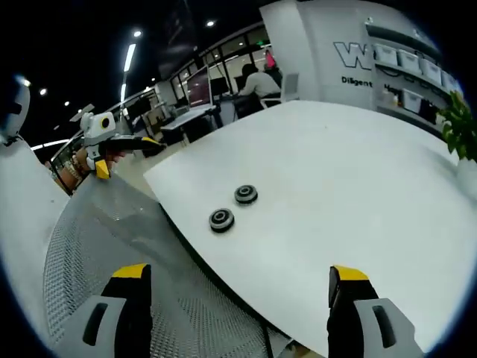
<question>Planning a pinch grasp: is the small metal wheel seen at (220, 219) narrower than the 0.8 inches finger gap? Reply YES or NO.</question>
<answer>NO</answer>
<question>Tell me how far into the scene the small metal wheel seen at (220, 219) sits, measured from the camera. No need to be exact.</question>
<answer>25 centimetres</answer>
